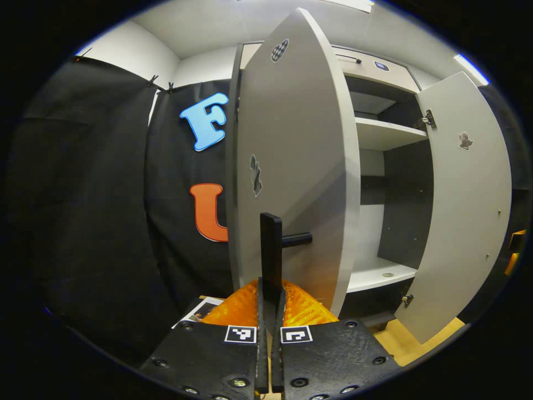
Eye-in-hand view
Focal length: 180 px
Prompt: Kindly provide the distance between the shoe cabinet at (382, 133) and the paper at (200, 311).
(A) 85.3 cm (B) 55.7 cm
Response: (A) 85.3 cm

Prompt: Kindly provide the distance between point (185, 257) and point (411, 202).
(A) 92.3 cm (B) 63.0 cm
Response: (A) 92.3 cm

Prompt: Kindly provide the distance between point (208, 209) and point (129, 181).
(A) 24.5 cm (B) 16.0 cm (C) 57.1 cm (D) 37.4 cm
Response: (D) 37.4 cm

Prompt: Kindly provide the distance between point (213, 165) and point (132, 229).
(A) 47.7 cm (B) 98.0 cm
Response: (A) 47.7 cm

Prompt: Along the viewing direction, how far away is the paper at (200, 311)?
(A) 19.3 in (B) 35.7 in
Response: (A) 19.3 in

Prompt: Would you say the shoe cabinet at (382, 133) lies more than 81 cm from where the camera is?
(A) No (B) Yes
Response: (A) No

